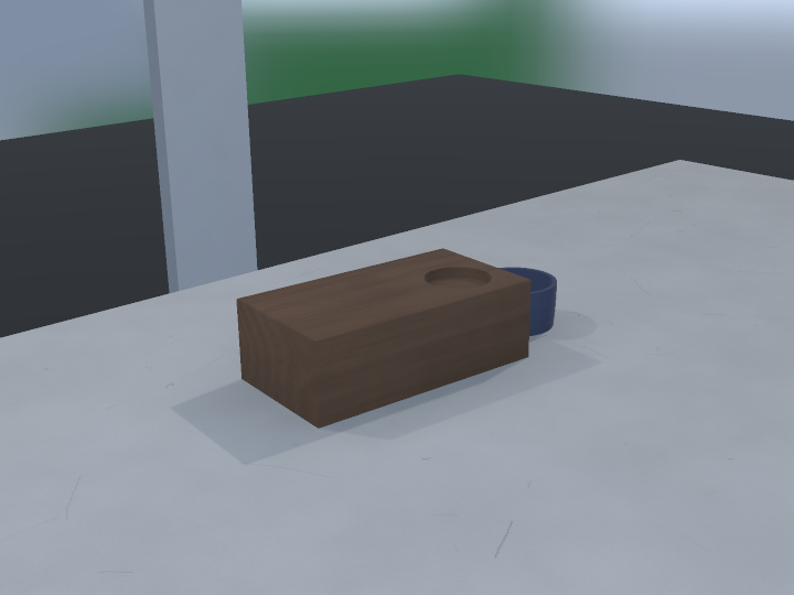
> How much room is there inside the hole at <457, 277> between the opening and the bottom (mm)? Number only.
5
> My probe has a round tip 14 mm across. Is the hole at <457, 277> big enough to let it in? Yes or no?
Yes
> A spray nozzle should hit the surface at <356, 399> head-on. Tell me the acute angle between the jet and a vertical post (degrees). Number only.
90
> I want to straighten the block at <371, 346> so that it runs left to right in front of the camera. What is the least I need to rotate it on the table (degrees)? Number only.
37
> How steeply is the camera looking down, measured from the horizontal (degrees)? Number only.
20
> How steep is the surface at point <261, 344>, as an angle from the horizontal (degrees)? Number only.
90
